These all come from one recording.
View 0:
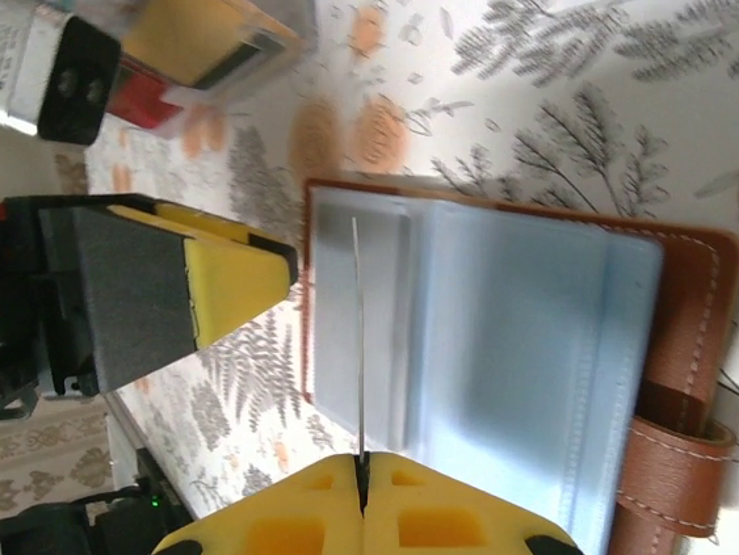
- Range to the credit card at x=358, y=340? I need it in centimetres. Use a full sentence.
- The credit card at x=358, y=340 is at a depth of 18.6 centimetres.
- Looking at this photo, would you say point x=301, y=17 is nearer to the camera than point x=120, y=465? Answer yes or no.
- yes
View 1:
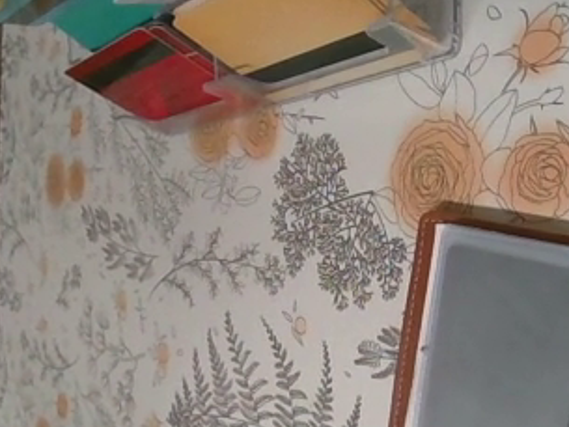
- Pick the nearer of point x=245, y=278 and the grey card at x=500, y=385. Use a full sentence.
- The nearer to the camera, of point x=245, y=278 and the grey card at x=500, y=385, is the grey card at x=500, y=385.
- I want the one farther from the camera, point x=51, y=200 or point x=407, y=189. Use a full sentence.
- Of point x=51, y=200 and point x=407, y=189, the more distant from the viewpoint is point x=51, y=200.
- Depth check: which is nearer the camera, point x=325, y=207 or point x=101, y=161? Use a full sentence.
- In the depth comparison of point x=325, y=207 and point x=101, y=161, the closer one is point x=325, y=207.
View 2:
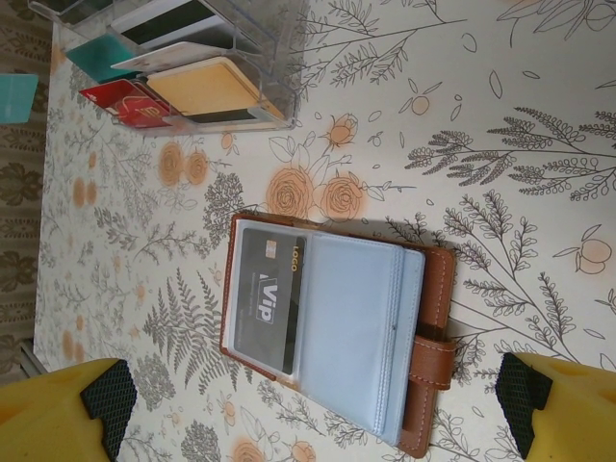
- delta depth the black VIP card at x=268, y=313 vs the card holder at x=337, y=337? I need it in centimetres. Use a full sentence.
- In this image, the black VIP card at x=268, y=313 is behind the card holder at x=337, y=337 by roughly 3.8 centimetres.
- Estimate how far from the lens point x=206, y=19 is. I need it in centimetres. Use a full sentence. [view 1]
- Seen from the camera, point x=206, y=19 lies at a depth of 27.4 centimetres.
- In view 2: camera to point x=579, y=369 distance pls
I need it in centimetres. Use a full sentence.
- From where the picture was taken, point x=579, y=369 is about 7.9 centimetres away.
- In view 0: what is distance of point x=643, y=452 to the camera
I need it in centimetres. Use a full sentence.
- From where the picture was taken, point x=643, y=452 is about 11.1 centimetres away.
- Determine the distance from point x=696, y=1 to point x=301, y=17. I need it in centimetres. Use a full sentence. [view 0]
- The direct distance between point x=696, y=1 and point x=301, y=17 works out to 14.7 centimetres.
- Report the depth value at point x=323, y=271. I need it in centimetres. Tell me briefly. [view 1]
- The camera sees point x=323, y=271 at a depth of 29.0 centimetres.
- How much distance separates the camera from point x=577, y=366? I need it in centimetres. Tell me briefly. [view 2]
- Point x=577, y=366 sits 8.0 centimetres from the camera.
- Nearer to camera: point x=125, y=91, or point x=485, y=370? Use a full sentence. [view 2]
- Weighing point x=125, y=91 against point x=485, y=370 for camera distance, the nearer is point x=485, y=370.
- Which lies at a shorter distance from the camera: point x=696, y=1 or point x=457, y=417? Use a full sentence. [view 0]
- In the comparison between point x=696, y=1 and point x=457, y=417, the closer to the camera is point x=696, y=1.
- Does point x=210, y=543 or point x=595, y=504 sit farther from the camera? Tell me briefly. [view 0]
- For point x=210, y=543 versus point x=595, y=504, the deeper object is point x=595, y=504.
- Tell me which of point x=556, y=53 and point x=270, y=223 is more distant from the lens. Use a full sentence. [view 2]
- Ranking point x=556, y=53 and point x=270, y=223 by depth, the farther comes out as point x=270, y=223.
